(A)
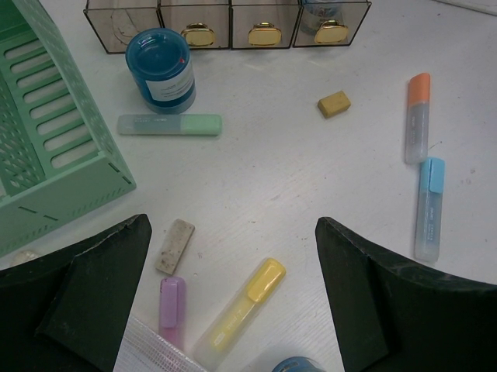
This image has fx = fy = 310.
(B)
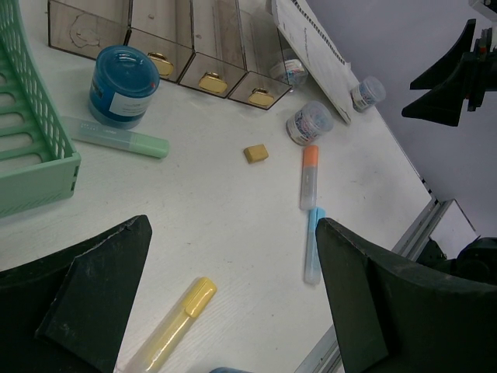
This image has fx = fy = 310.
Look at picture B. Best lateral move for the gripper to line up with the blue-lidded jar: left.
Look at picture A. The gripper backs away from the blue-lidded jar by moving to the right.
